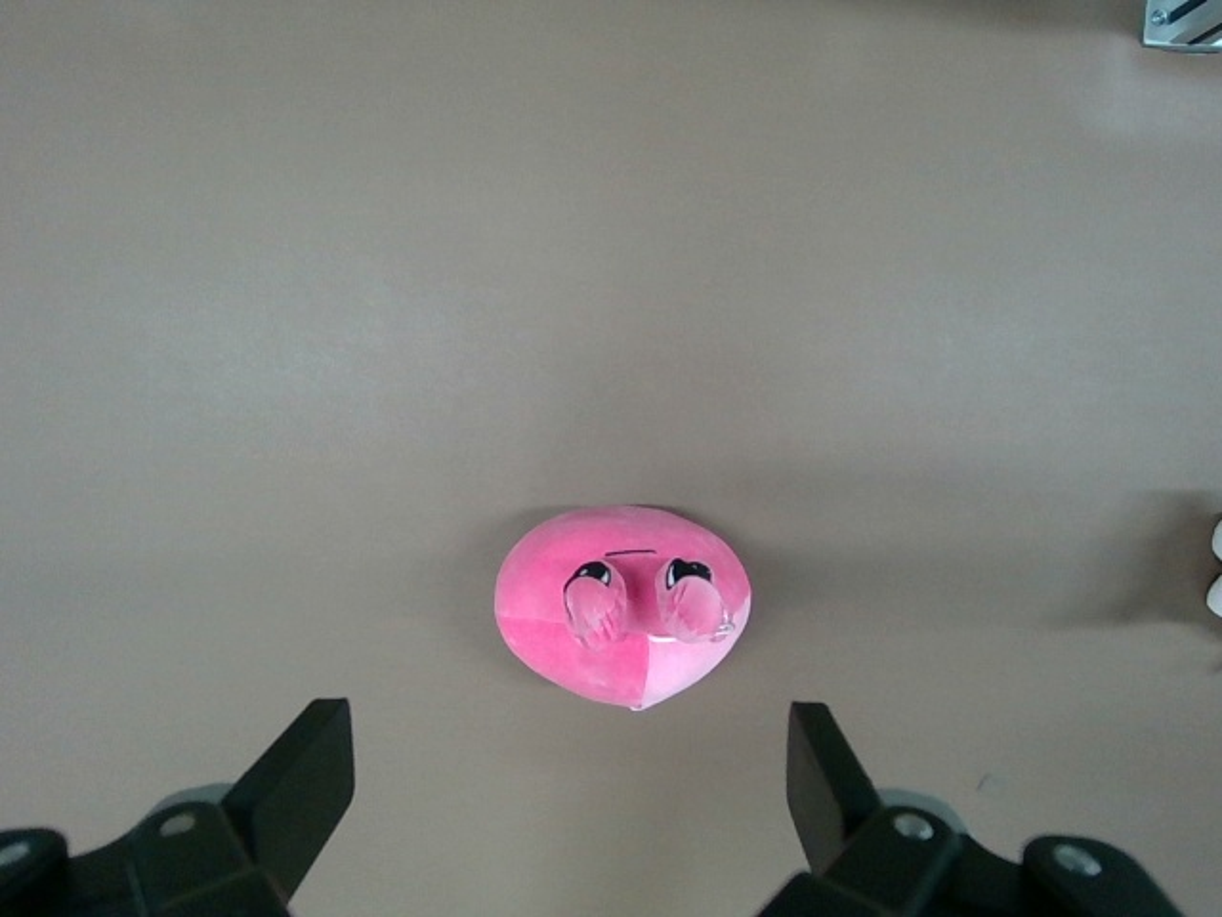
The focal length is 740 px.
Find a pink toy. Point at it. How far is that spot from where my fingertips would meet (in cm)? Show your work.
Where the fingertips would meet: at (570, 746), depth ~ 16.4 cm
Pink toy: at (621, 600), depth ~ 46.5 cm
Ahead = object depth - fingertip depth = 46.5 - 16.4 = 30.1 cm
Right of the fingertips ~ 1.3 cm
Down from the fingertips ~ 2.2 cm
Distance = sqrt(ahead**2 + right**2 + down**2) = sqrt(30.1**2 + 1.3**2 + 2.2**2) = 30.2 cm
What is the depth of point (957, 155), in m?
0.617
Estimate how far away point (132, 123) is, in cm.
58.5
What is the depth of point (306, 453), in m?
0.616
